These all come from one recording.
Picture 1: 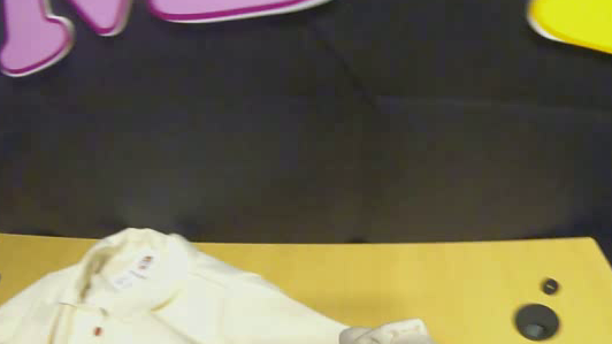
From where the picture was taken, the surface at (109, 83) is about 32.2 centimetres away.
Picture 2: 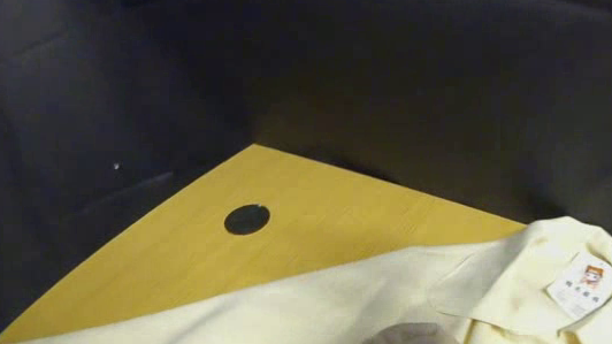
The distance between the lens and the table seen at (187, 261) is 36.6 centimetres.
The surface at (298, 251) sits 35.6 centimetres from the camera.
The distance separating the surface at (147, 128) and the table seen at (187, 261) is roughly 26.3 centimetres.
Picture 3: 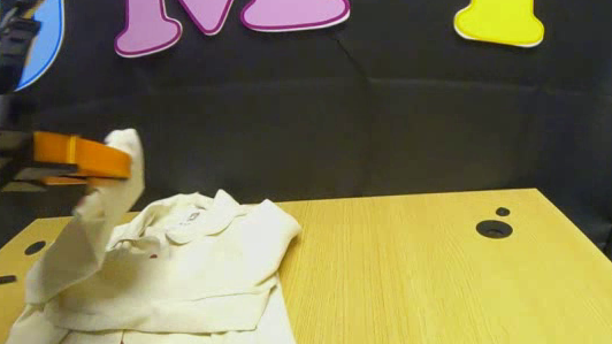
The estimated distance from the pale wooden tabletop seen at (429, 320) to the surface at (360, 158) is 33.9 centimetres.
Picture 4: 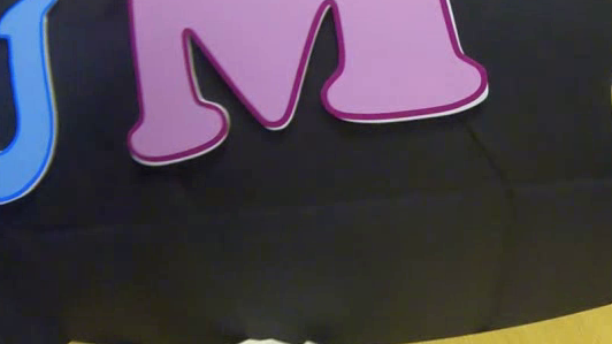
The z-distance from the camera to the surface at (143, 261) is 42.4 centimetres.
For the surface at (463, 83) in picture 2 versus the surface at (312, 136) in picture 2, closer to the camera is the surface at (463, 83) in picture 2.
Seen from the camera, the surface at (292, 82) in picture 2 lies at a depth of 39.7 centimetres.
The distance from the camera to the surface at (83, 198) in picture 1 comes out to 45.2 centimetres.
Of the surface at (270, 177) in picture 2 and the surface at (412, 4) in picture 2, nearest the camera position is the surface at (412, 4) in picture 2.
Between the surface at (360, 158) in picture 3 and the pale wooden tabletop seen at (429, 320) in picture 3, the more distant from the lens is the surface at (360, 158) in picture 3.
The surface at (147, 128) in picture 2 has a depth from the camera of 51.9 centimetres.
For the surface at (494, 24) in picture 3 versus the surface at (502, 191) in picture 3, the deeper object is the surface at (502, 191) in picture 3.
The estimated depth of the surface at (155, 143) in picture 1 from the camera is 37.3 centimetres.
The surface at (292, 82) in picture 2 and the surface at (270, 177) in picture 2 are 14.6 centimetres apart.
